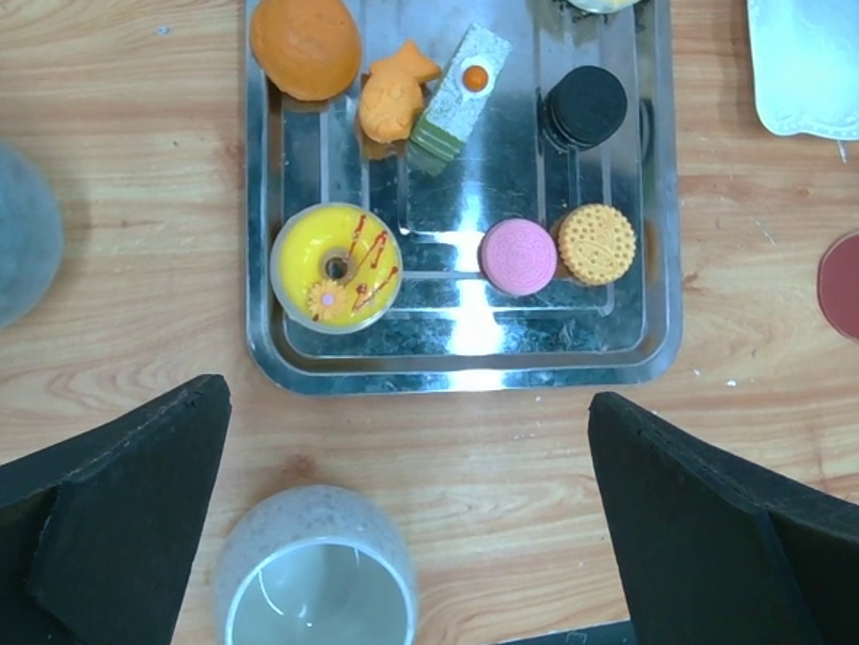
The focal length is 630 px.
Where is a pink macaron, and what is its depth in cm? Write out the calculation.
Position in the image: (516, 246)
Edges: (491, 229), (546, 284)
Span in the image = √((546 - 491)² + (284 - 229)²) = 78 px
Actual span ≈ 4.6 cm
Depth = focal length · actual span / span in the image = 630 · 4.6 / 78 = 37.2 cm
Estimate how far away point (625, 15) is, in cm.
39.7
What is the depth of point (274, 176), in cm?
34.6
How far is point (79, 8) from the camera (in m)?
0.331
